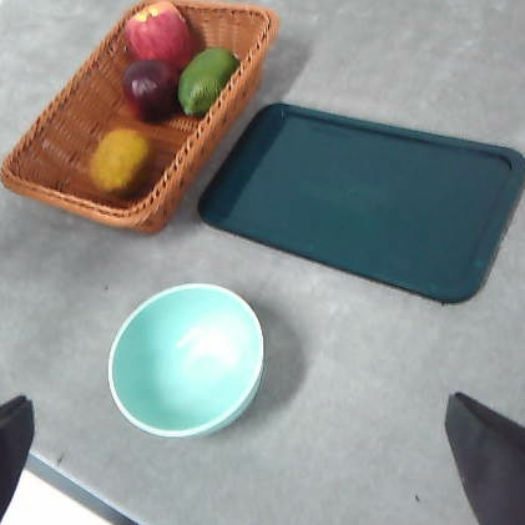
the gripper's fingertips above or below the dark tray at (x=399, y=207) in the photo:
below
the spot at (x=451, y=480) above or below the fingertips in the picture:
below
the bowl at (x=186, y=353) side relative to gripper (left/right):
left
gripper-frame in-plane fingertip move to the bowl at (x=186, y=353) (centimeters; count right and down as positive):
-4, +16
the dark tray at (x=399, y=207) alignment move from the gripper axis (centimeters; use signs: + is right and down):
+14, +5
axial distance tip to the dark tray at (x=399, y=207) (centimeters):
38
